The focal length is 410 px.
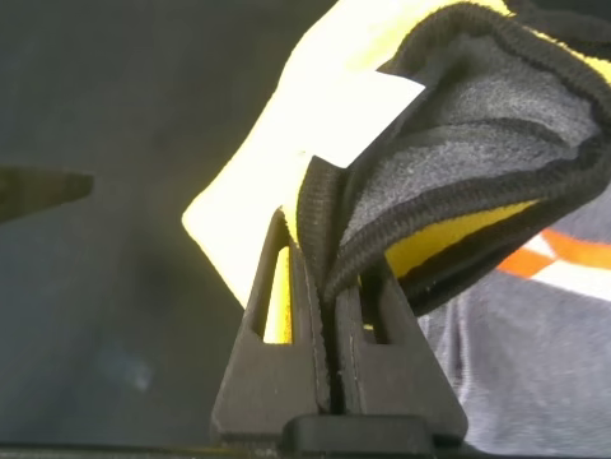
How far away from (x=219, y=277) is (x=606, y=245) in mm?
271

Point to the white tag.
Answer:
(355, 115)

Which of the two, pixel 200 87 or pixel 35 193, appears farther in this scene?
pixel 200 87

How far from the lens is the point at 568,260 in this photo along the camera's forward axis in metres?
0.256

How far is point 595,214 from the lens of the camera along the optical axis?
262 millimetres

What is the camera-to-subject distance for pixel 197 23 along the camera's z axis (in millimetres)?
370

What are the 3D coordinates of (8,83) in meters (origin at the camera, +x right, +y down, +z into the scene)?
(-0.319, -0.157, 0.424)

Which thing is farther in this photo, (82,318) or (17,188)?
(82,318)

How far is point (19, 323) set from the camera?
0.397 metres

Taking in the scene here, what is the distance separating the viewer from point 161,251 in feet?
1.192

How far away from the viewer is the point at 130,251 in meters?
0.371

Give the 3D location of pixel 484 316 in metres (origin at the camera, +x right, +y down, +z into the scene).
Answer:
(0.106, 0.052, 0.250)

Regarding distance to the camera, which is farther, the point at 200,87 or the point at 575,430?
the point at 200,87

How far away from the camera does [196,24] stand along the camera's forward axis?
1.217 feet

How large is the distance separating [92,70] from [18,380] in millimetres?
317

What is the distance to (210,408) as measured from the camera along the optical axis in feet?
1.122

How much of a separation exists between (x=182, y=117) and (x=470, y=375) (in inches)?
11.98

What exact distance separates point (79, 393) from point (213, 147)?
263 mm
